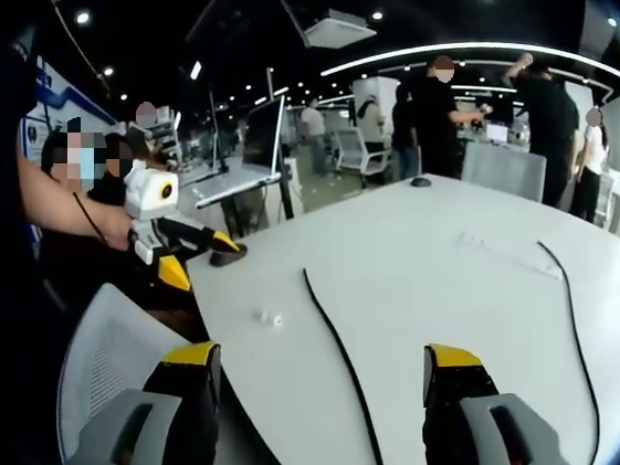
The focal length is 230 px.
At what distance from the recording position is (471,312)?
0.969ft

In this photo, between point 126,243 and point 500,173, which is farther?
point 500,173

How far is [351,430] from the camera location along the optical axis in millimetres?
180

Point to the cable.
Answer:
(344,353)

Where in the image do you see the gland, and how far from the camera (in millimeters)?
(271, 317), 362 millimeters

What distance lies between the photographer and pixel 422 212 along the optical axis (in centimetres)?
67.2

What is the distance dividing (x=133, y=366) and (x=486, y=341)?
47.8cm

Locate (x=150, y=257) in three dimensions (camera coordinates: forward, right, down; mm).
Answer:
(240, -197, 31)

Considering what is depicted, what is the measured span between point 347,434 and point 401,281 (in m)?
0.291

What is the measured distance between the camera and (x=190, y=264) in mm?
554

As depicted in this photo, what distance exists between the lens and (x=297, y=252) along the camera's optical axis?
55.3 cm

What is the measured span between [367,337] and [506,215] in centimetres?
67.3

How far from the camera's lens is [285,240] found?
24.32 inches

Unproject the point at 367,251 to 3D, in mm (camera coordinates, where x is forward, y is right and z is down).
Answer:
(515, 129, 42)

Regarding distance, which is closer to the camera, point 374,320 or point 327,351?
point 327,351

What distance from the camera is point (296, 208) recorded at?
243.9cm

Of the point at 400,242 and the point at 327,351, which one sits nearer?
the point at 327,351

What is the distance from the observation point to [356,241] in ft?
1.858

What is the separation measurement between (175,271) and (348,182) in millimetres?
3869
